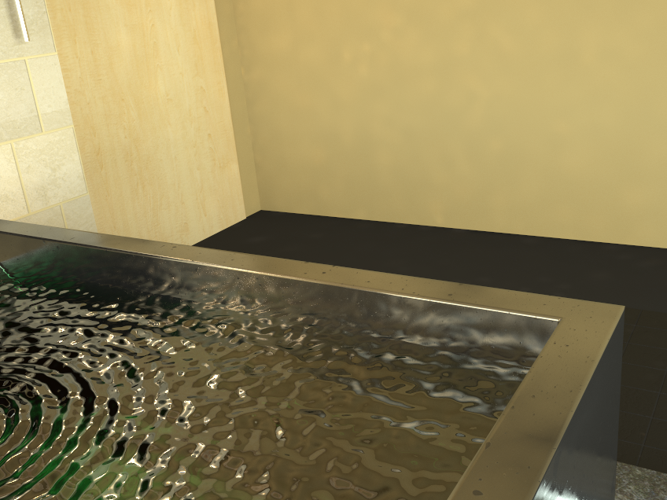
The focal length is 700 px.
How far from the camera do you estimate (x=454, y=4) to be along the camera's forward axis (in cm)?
361

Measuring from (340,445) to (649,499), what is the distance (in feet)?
3.36

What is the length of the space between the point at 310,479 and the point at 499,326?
495 mm

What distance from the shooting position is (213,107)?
14.0 ft

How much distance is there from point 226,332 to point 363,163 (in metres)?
2.72

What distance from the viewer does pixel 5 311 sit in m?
1.89

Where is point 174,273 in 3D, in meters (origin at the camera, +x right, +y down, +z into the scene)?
(-0.42, 0.06, 1.83)

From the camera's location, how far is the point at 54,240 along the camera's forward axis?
2.07 meters

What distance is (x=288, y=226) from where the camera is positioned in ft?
14.5

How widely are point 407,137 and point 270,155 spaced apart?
1016mm

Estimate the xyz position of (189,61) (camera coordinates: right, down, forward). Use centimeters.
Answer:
(-84, -110, 405)

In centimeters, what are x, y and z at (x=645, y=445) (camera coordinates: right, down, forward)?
(93, 58, 210)

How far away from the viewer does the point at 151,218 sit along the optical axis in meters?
3.93

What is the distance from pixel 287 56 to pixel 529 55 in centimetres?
148

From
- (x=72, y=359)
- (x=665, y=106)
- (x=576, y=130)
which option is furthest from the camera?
(x=576, y=130)

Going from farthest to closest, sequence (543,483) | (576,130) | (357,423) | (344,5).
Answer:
(344,5)
(576,130)
(357,423)
(543,483)

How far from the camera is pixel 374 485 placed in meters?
1.08

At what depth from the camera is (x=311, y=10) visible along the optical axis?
4054 millimetres

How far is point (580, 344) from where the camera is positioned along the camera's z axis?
121cm

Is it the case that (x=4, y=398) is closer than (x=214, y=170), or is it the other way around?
(x=4, y=398)

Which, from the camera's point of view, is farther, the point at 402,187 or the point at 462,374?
the point at 402,187

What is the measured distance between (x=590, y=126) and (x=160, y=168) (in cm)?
230

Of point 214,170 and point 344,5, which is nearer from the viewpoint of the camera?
point 344,5
